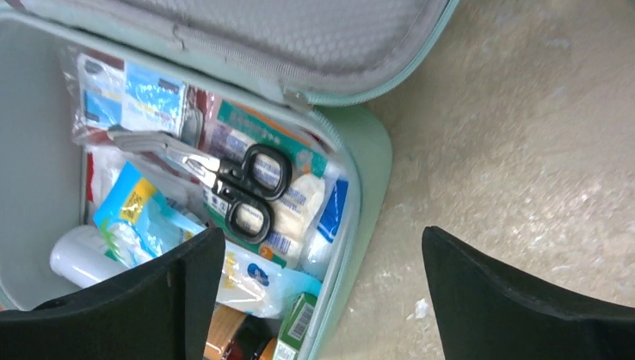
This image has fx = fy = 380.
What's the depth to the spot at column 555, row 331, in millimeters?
63 millimeters, roughly.
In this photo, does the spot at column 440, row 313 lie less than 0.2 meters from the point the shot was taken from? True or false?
true
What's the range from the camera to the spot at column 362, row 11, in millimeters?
Close to 146 millimeters.
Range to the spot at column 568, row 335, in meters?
Its depth is about 0.059 meters.
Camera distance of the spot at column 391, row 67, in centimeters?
I'd say 14.2 centimeters.
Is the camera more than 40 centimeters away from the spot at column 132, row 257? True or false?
false
